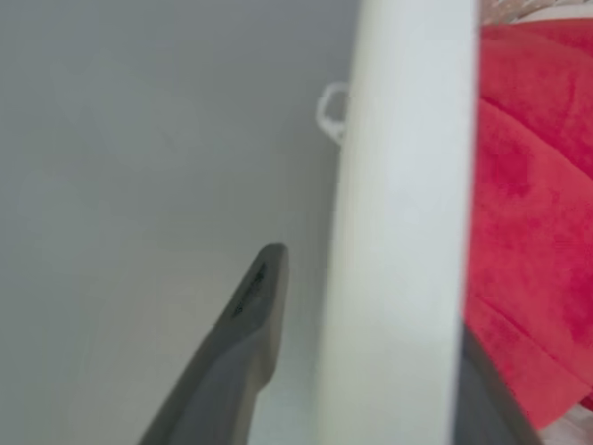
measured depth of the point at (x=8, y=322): 17.9 cm.
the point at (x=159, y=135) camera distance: 17.3 cm.
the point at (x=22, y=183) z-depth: 17.3 cm.
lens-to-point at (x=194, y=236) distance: 18.1 cm.
